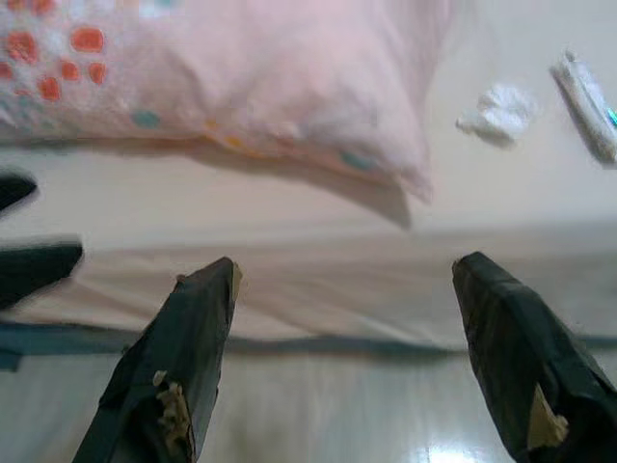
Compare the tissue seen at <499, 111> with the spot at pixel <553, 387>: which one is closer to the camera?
the spot at pixel <553, 387>
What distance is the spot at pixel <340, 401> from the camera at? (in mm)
675 millimetres
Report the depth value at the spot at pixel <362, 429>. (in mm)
644 millimetres
